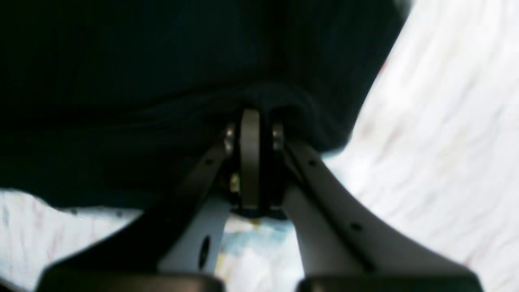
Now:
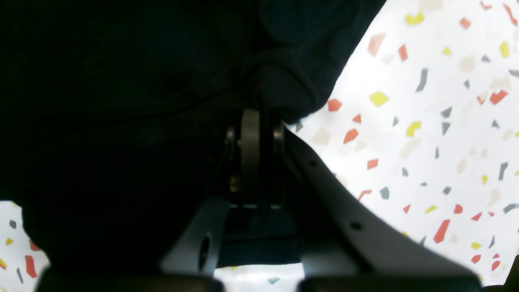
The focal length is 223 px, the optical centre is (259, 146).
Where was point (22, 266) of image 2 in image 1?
hidden
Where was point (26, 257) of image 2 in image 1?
hidden
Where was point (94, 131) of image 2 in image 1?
[185, 142]
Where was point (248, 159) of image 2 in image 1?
moved
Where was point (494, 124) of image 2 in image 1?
out of view
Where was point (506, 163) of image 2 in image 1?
out of view
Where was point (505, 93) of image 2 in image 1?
out of view
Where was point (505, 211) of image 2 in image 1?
out of view
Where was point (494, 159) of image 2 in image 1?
out of view
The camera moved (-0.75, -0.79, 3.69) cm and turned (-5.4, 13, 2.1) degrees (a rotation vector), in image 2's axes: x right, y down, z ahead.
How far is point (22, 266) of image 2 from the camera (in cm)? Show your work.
In image 1: hidden, so can't triangulate
Depth by eye ≈ 14.5 cm
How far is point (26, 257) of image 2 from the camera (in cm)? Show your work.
In image 1: hidden, so can't triangulate
Depth by eye ≈ 14.4 cm
